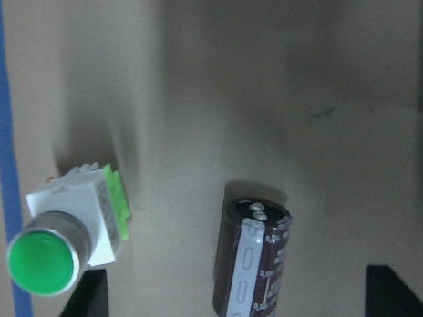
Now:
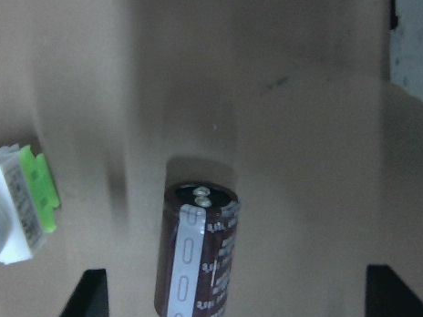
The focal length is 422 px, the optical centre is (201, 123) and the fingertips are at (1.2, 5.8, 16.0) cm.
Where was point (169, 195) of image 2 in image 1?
[229, 209]
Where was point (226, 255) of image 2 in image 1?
[280, 263]
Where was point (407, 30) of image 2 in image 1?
out of view
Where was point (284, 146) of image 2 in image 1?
[330, 168]
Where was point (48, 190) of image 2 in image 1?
[122, 203]
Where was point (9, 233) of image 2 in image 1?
[98, 239]
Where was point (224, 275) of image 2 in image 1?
[277, 281]
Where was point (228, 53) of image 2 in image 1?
[281, 86]
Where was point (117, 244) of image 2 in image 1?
[178, 252]
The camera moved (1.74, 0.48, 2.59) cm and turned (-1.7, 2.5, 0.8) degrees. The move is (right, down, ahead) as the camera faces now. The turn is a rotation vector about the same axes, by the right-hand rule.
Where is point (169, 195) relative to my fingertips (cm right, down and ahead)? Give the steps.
Same point in image 1: (229, 209)
Lens distortion: small
Corrected for the turn = (229, 209) rotated by (1.7, -2.5, -0.8) degrees = (212, 196)
Disparity in x = 212 - 169 = 43 px
Pixels from centre = 212 - 201 = 11 px
Depth = (focal length * move right - pixels from centre * move ahead) / disparity = (422 * 1.74 - 11 * 2.59) / 43 = (734.28 - 28.49) / 43 = 705.79 / 43 = 16.4 cm
Right of the camera = (x - centre x) * depth / focal length = (169 - 201) * 16.4 / 422 = -1.2 cm
Down from the camera = (y - centre y) * depth / focal length = (195 - 123) * 16.4 / 422 = 2.8 cm
Offset = (right, down, depth) - fingertips = (-1.2, 2.8, 16.4) - (1.2, 5.8, 16.0) = (-2.4, -3.0, 0.4) cm
Would the fingertips close on that exact spot? no
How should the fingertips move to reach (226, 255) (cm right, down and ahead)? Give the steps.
Same point in image 1: (280, 263)
Lens distortion: small
Corrected for the turn = (280, 263) rotated by (1.7, -2.5, -0.8) degrees = (262, 247)
Disparity in x = 262 - 226 = 36 px
Pixels from centre = 262 - 201 = 61 px
Depth = (focal length * move right - pixels from centre * move ahead) / disparity = (422 * 1.74 - 61 * 2.59) / 36 = (734.28 - 157.99) / 36 = 576.29 / 36 = 16.0 cm
Right of the camera = (x - centre x) * depth / focal length = (226 - 201) * 16.0 / 422 = 0.9 cm
Down from the camera = (y - centre y) * depth / focal length = (255 - 123) * 16.0 / 422 = 5.0 cm
Offset = (right, down, depth) - fingertips = (0.9, 5.0, 16.0) - (1.2, 5.8, 16.0) = (-0.3, -0.8, 0.0) cm
Would the fingertips close on that exact spot? yes
